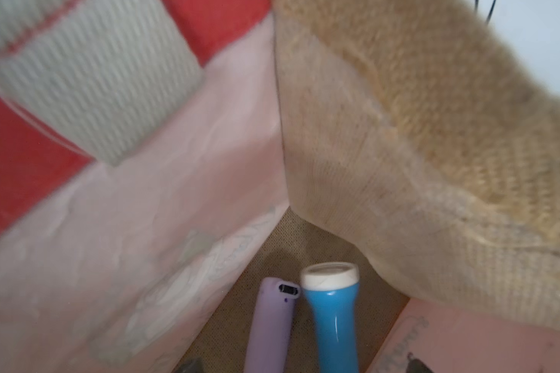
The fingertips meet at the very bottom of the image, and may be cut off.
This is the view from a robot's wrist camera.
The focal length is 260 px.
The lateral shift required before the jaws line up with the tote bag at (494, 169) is 4.8 cm to the right.
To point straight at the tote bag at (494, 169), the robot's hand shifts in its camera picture up.
